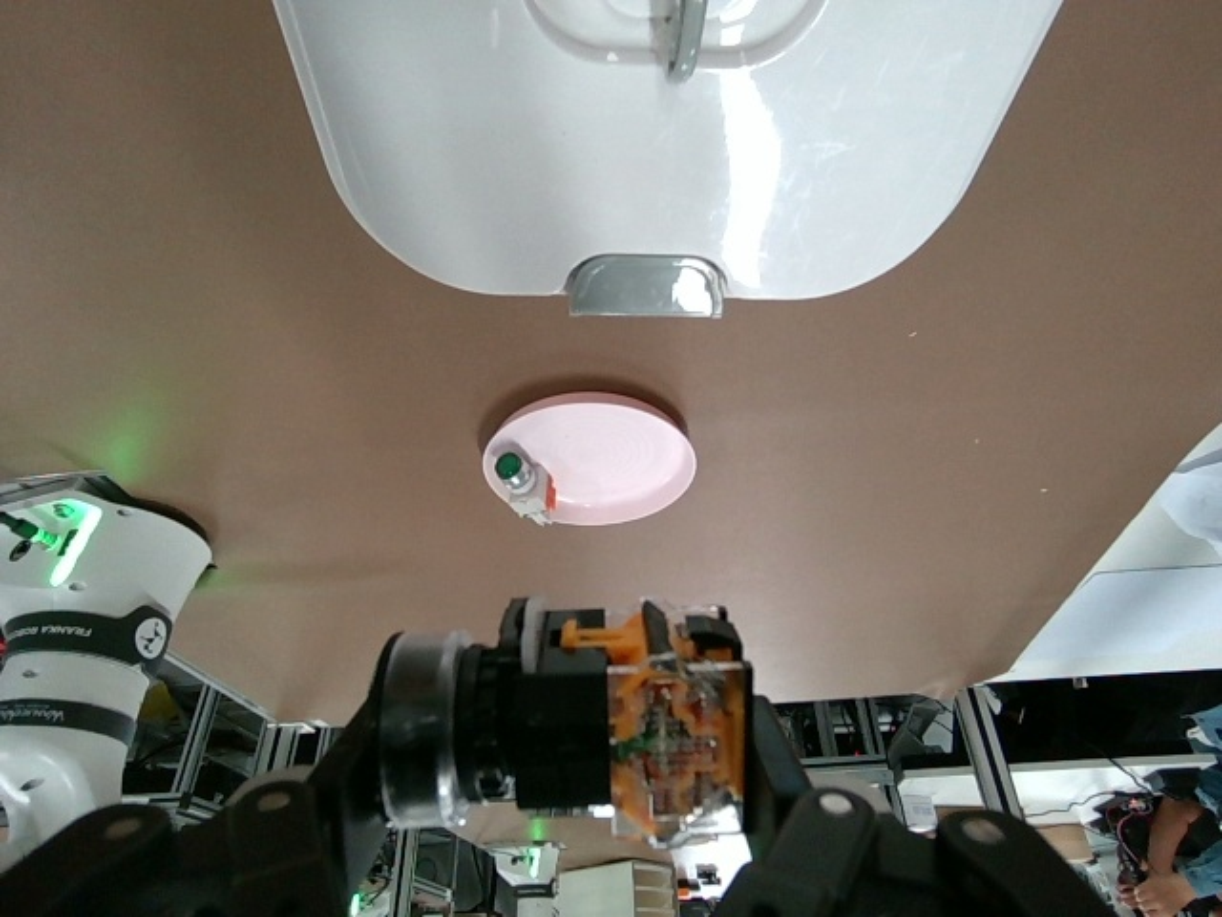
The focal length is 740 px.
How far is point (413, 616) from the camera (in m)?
0.92
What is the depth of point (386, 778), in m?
0.13
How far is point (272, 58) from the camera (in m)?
0.38
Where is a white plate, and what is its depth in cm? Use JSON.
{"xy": [617, 457], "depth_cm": 64.0}
